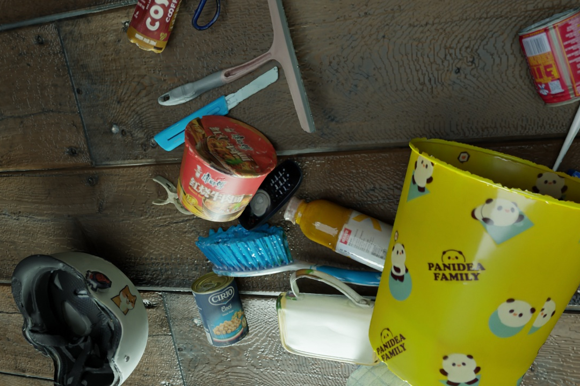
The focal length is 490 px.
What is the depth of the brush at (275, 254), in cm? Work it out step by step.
Edges: (209, 261), (380, 273)
Actual size parallel to the image plane ≈ 26.7 cm
Apparent size = √((380 − 209)² + (273 − 261)²) = 171 px
Distance from the camera = focal length × actual size ÷ apparent size = 490 × 26.7 ÷ 171 = 76.5 cm
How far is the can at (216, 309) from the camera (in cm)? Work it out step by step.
Edges: (208, 273), (231, 344)
Actual size parallel to the image plane ≈ 13.0 cm
Apparent size = √((231 − 208)² + (344 − 273)²) = 75 px
Distance from the camera = focal length × actual size ÷ apparent size = 490 × 13.0 ÷ 75 = 84.9 cm
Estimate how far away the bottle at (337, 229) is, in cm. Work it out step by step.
Edges: (286, 205), (387, 249)
Actual size parallel to the image plane ≈ 16.1 cm
Apparent size = √((387 − 286)² + (249 − 205)²) = 110 px
Distance from the camera = focal length × actual size ÷ apparent size = 490 × 16.1 ÷ 110 = 71.7 cm
